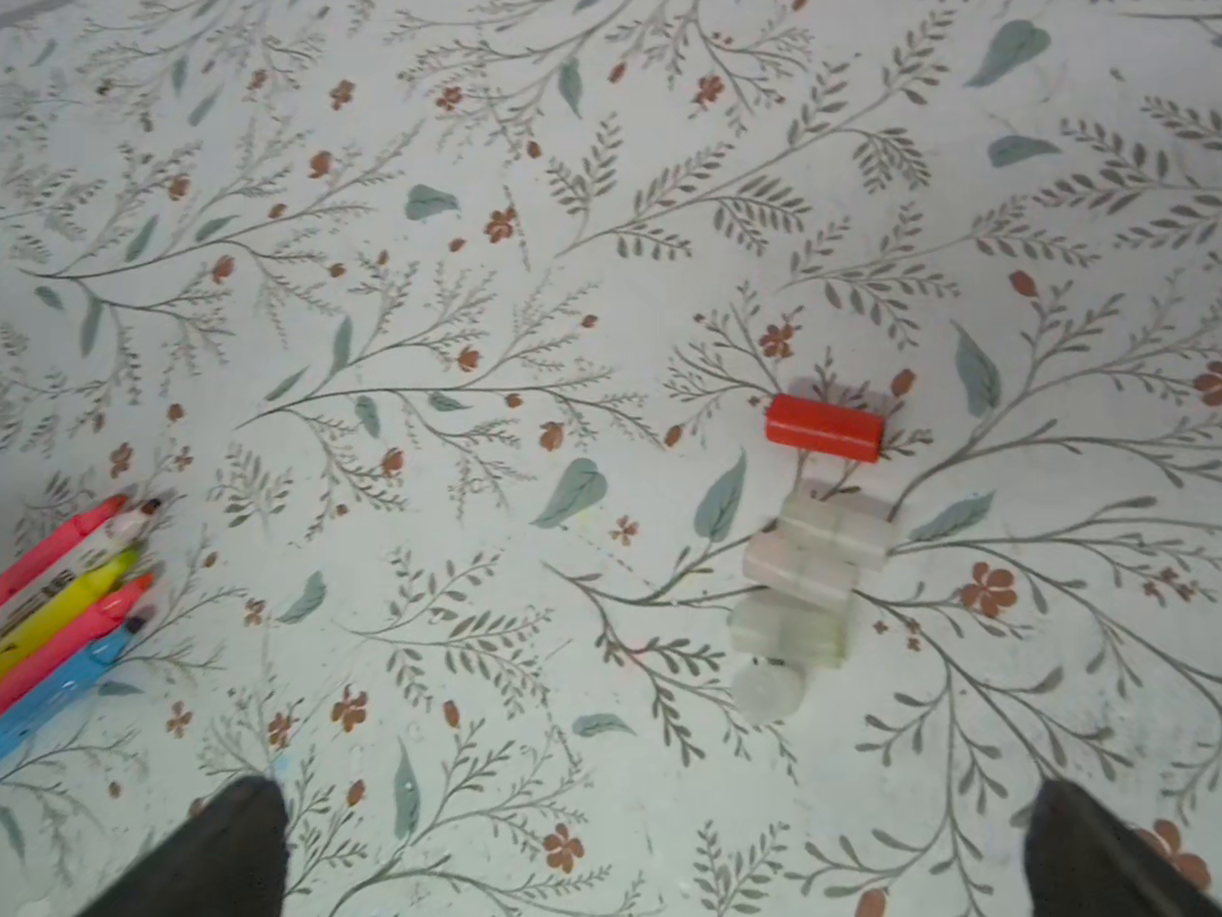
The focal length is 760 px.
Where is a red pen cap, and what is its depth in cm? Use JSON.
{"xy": [806, 425], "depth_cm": 25.7}
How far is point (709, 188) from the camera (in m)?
0.312
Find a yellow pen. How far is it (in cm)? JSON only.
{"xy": [94, 586], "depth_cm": 36.1}
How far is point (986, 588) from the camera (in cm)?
23.7
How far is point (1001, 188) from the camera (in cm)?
27.0
